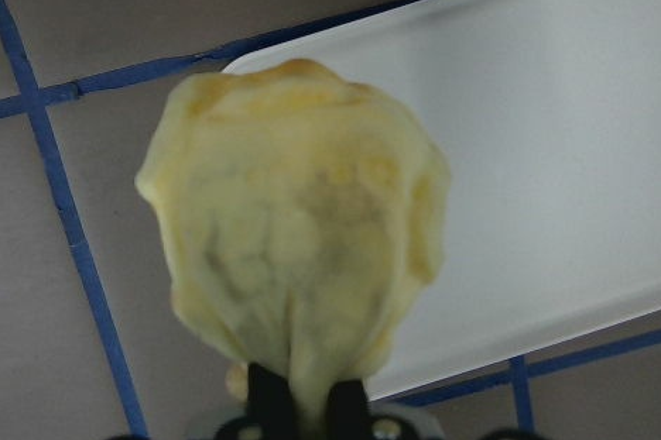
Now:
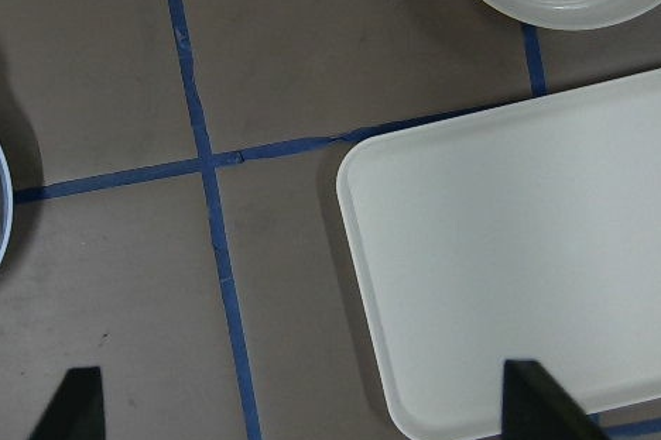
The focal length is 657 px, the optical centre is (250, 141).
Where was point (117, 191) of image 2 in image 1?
out of view
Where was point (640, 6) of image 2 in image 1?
out of view
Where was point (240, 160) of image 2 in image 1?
[78, 93]
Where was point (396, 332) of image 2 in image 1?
hidden
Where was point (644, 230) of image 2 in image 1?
[581, 144]
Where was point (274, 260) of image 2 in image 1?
[136, 215]
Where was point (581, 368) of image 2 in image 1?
[504, 305]
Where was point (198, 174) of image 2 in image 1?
[23, 116]
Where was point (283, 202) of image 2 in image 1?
[140, 144]
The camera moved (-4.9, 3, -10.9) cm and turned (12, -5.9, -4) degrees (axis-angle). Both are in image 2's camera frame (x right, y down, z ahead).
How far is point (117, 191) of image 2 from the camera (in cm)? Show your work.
Same point in image 1: out of view, so can't triangulate
Estimated depth ≈ 47.0 cm
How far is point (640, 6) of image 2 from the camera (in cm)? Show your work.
Same point in image 1: out of view, so can't triangulate
Estimated depth ≈ 43.1 cm
